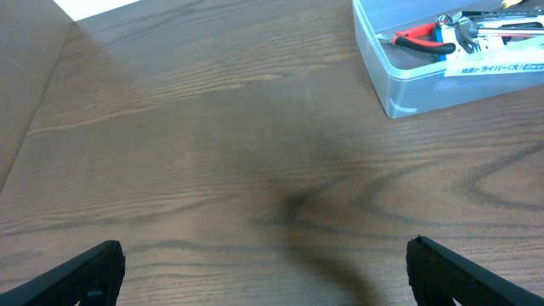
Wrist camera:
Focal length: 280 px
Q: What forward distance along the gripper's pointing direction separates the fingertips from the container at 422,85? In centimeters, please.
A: 21.5
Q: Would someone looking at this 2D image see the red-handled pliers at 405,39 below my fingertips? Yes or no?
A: no
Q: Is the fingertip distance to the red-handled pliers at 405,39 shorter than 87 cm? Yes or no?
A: yes
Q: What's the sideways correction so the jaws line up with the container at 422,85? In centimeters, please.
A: 15.3 right
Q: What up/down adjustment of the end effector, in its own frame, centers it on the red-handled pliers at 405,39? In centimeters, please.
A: 4.7 up
